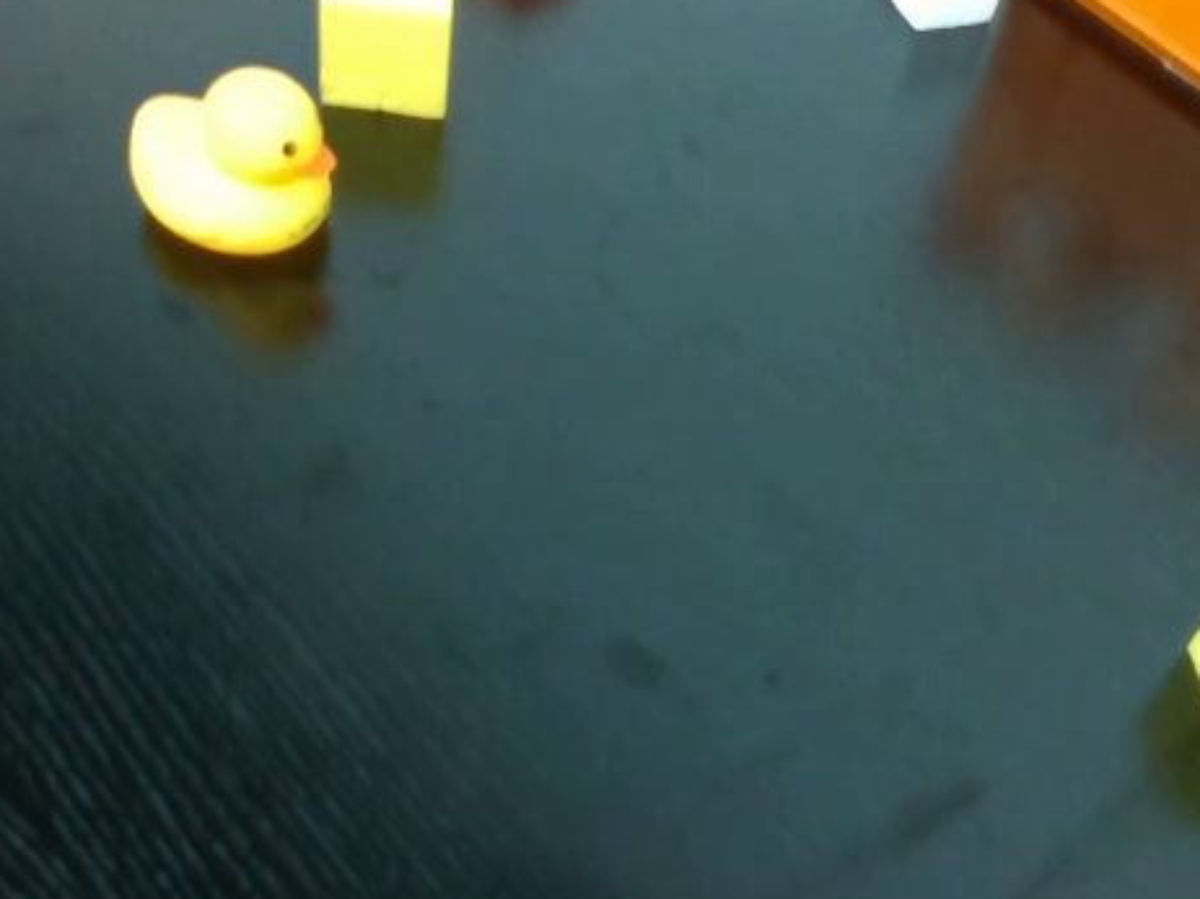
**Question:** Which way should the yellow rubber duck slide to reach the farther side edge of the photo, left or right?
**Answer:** right

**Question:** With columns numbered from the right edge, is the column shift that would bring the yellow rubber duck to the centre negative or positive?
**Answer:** negative

